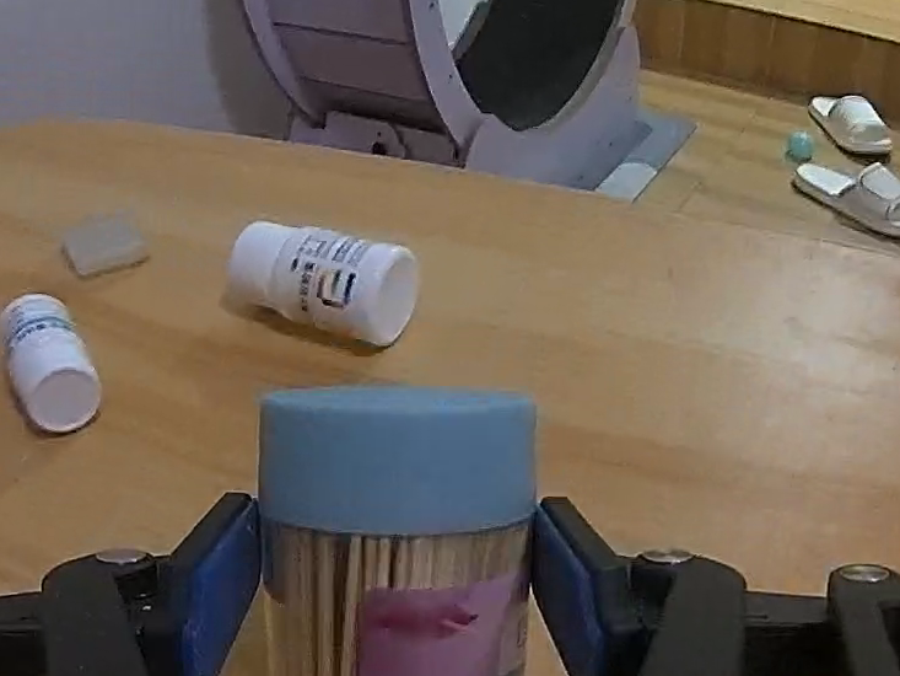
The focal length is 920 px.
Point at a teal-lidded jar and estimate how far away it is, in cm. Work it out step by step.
Pixel: (394, 499)
Edge pixels: (264, 579), (527, 579)
Span in the image = 527 - 264 = 263 px
Actual span: about 4.0 cm
Distance = focal length * actual span / span in the image = 920 * 4.0 / 263 = 14.0 cm
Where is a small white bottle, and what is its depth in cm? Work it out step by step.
Pixel: (354, 288)
Edge pixels: (230, 256), (415, 303)
Span in the image = sqrt((415 - 230)^2 + (303 - 256)^2) = 191 px
Actual span: about 6.6 cm
Distance = focal length * actual span / span in the image = 920 * 6.6 / 191 = 31.8 cm
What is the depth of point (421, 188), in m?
0.40
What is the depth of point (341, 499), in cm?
13.0
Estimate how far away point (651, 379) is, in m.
0.28
